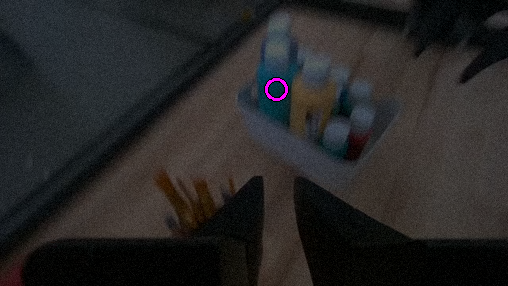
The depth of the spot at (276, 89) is 296 mm.
